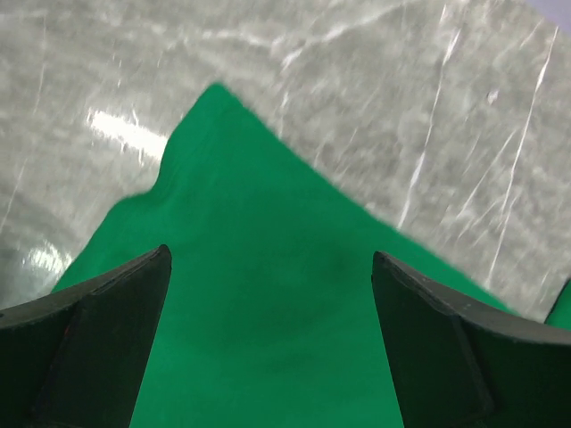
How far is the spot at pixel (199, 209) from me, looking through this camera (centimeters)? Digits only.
26.7
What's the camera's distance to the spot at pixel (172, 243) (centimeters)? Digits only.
26.5
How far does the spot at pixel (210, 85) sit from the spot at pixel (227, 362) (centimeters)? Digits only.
21.9
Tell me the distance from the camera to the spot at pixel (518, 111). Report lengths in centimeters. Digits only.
32.2
